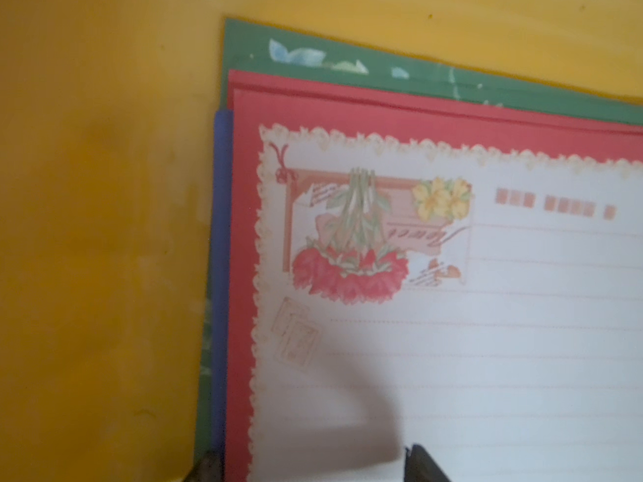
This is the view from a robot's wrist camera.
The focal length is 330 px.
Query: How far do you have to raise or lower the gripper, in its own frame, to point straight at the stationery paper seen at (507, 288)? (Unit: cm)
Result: up: 4.1 centimetres
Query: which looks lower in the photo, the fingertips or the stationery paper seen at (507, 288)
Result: the fingertips
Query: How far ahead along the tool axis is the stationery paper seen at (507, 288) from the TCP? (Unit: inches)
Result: 0.8 inches
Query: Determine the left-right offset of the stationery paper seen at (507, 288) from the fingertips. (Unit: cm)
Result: right: 5.6 centimetres
